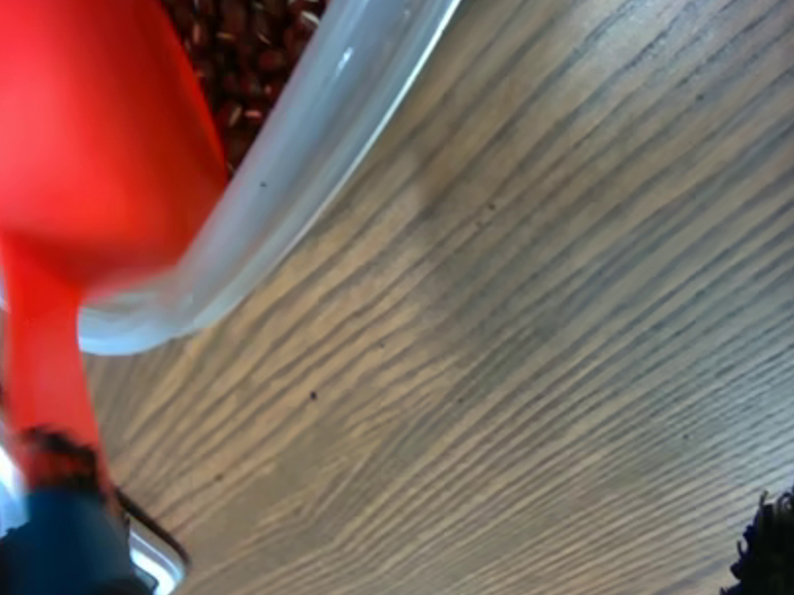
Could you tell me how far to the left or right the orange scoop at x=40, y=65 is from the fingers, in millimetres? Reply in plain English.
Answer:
Approximately 61 millimetres to the left.
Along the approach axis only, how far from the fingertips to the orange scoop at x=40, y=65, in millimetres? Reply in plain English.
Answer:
The orange scoop at x=40, y=65 is 31 millimetres ahead.
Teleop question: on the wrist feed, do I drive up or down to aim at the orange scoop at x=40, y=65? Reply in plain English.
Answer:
The gripper should go up.
